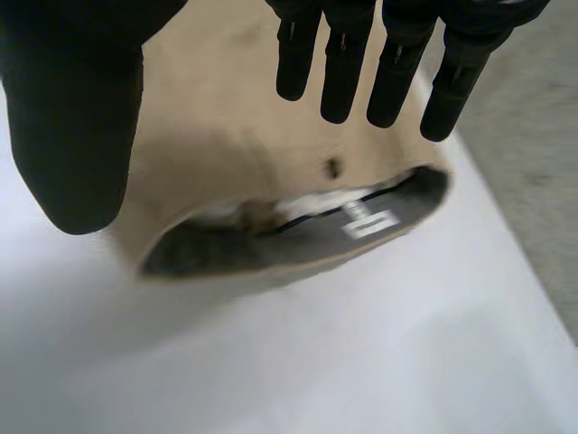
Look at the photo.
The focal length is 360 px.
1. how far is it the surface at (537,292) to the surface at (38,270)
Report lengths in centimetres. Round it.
63 cm
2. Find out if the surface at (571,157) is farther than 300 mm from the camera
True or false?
true
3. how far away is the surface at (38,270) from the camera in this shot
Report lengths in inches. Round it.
6 in
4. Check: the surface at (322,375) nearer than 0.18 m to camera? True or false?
false
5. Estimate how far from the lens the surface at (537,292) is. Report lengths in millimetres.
536 mm
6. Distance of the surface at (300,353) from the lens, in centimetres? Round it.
23 cm
